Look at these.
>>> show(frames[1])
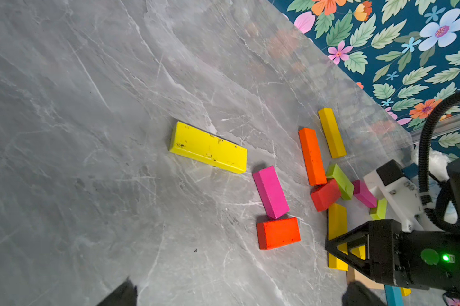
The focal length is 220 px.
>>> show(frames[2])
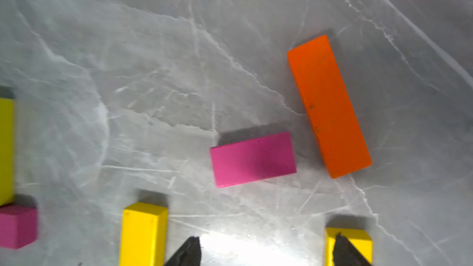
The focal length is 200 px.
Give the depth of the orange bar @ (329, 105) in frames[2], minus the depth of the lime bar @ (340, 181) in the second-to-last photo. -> -23.7 cm
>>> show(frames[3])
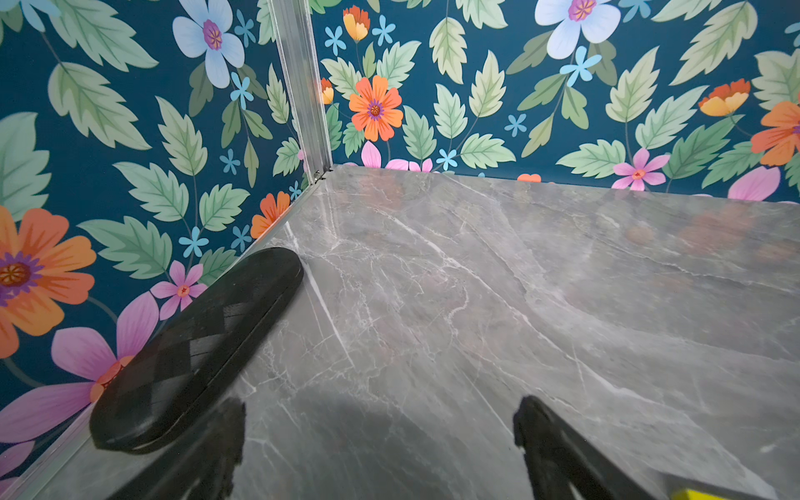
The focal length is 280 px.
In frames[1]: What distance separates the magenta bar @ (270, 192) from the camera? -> 27.0 cm
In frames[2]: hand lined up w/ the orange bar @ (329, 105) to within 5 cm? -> no
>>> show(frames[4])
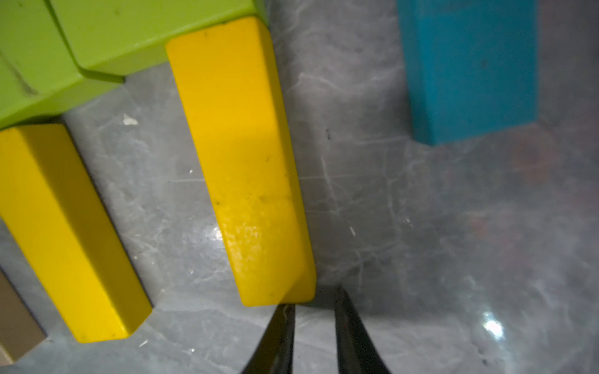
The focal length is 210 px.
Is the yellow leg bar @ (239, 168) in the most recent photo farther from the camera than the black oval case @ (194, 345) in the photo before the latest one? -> no
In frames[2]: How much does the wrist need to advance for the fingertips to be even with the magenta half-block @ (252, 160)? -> 5.7 cm
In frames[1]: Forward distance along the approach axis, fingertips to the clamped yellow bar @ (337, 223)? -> 20.2 cm
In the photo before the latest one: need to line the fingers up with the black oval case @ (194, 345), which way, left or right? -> left
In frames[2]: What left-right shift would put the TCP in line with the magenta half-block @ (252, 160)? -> left 0.5 cm
